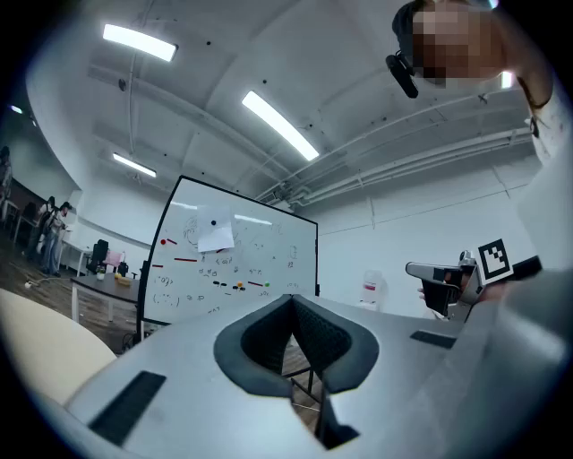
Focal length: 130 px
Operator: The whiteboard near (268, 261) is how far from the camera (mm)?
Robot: 927 millimeters
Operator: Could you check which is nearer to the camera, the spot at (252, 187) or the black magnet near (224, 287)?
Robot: the black magnet near (224, 287)
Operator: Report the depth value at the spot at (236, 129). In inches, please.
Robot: 81 inches
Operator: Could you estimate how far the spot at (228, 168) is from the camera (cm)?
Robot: 285 centimeters
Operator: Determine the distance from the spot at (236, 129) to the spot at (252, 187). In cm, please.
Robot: 156 centimeters
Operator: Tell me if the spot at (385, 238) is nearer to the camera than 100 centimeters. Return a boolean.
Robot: false
